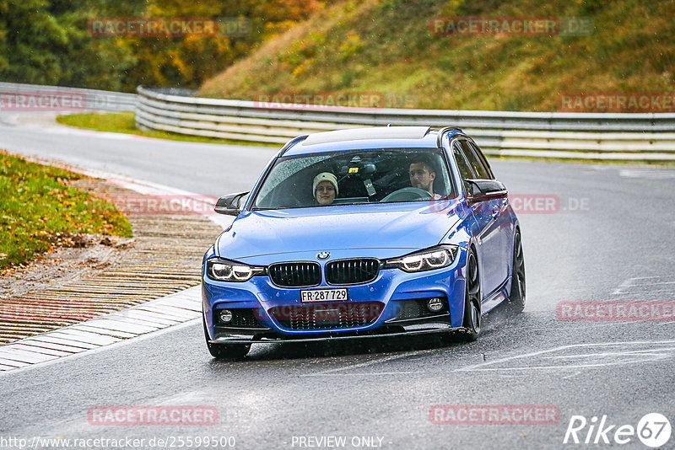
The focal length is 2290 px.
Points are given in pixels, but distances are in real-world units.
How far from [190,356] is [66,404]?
2.91 metres

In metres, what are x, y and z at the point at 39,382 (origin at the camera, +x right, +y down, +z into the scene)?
(-2.09, 1.10, 16.11)

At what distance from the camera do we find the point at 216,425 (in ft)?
42.2

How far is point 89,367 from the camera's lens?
17047 mm

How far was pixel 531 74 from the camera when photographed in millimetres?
71437

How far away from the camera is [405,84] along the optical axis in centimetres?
7612

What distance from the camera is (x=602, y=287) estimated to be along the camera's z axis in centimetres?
2189

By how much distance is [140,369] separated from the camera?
16.6 meters

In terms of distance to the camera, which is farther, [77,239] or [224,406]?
[77,239]

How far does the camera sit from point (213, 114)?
63.8 m

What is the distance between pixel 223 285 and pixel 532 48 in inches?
2387

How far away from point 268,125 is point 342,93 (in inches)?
649

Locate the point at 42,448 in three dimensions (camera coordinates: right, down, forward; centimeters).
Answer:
(-158, 120, 1231)

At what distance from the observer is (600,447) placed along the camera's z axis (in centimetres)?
1128

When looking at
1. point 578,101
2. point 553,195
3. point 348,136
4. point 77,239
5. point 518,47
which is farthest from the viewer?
point 518,47

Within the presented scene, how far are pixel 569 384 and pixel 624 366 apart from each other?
1.04 meters

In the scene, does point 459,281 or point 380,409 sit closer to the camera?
point 380,409

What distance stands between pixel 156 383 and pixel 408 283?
6.13ft

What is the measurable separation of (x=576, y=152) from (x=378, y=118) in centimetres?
724

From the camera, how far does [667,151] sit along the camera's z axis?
49.7 m

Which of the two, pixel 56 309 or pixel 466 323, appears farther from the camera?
pixel 56 309

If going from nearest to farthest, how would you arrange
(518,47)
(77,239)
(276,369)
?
(276,369) → (77,239) → (518,47)

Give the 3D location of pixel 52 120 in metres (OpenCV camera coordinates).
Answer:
(-9.57, -3.50, 77.12)
